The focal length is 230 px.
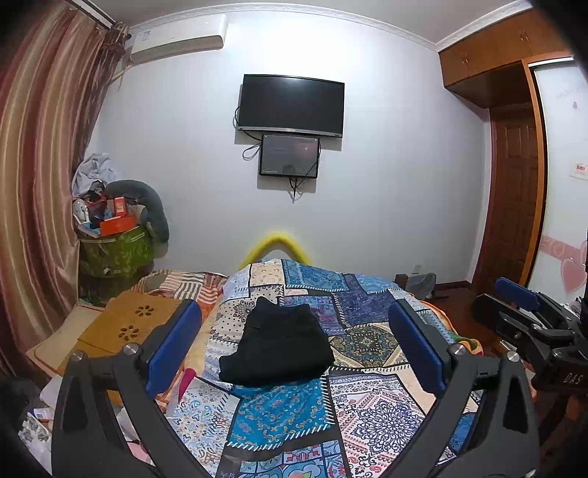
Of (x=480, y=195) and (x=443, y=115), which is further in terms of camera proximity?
(x=480, y=195)

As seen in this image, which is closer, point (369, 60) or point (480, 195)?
point (369, 60)

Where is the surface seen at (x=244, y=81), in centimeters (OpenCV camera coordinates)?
(-36.1, -111.2, 130.4)

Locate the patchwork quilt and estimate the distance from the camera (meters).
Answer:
(287, 408), 0.369 meters

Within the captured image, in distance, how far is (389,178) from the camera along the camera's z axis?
5.499ft

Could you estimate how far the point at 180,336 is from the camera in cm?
9.4

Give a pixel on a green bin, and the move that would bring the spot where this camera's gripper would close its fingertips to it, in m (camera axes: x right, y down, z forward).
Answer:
[118,252], offset (-1.129, 0.061, 0.986)

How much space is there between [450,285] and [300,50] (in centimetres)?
271.3

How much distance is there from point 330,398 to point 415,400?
0.175 meters

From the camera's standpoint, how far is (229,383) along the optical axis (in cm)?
41.5

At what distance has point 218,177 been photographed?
153.8 cm

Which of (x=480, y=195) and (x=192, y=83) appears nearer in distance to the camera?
(x=192, y=83)

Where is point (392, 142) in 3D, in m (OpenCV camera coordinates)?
(0.785, -0.768, 1.599)

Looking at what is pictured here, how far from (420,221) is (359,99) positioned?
1.163 meters

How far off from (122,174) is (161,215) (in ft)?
1.855

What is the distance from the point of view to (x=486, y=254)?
1770 millimetres

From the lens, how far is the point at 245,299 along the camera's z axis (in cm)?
76.6

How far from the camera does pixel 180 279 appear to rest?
3.281ft

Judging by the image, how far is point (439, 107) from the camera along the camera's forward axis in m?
1.541
